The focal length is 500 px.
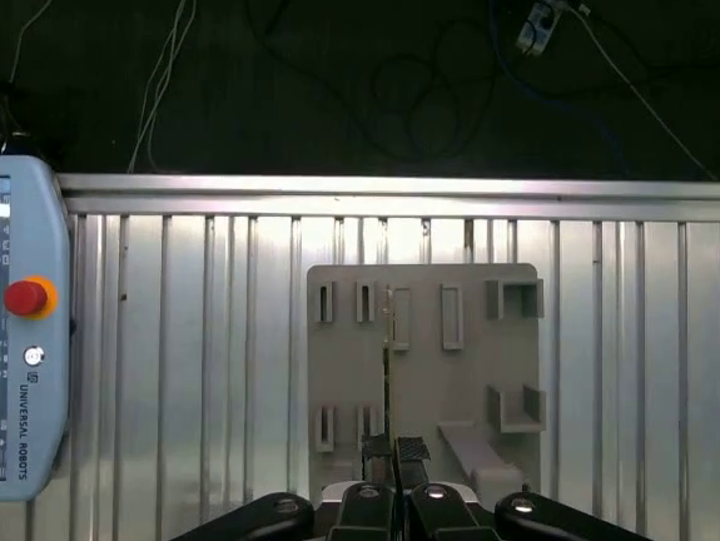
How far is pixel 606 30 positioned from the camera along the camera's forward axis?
130.4 centimetres

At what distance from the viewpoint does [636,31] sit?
1.306 metres

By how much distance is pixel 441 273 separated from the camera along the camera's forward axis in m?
0.448

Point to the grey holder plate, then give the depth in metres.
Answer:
(463, 362), 0.445 metres

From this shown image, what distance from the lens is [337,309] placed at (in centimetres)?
44.7

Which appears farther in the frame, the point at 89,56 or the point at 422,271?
the point at 89,56

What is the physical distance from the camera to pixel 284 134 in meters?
1.290

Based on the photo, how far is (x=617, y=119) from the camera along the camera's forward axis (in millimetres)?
1299

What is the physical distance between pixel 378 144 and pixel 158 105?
1.930 feet

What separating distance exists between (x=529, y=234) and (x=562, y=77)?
3.413ft

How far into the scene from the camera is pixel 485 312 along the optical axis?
447 millimetres

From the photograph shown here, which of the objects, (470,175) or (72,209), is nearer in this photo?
(72,209)

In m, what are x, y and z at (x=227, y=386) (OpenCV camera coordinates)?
(-0.121, 0.106, 0.453)

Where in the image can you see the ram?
(388, 362)

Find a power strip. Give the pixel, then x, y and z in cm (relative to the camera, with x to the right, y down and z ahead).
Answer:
(542, 10), at (47.7, -67.8, 127.9)

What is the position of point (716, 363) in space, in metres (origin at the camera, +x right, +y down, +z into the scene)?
(0.329, 0.086, 0.453)

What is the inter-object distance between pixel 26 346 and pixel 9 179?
0.145 m

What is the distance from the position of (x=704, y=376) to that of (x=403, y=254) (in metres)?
0.299

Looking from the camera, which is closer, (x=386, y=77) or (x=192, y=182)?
(x=192, y=182)

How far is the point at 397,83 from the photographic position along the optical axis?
129.5 cm
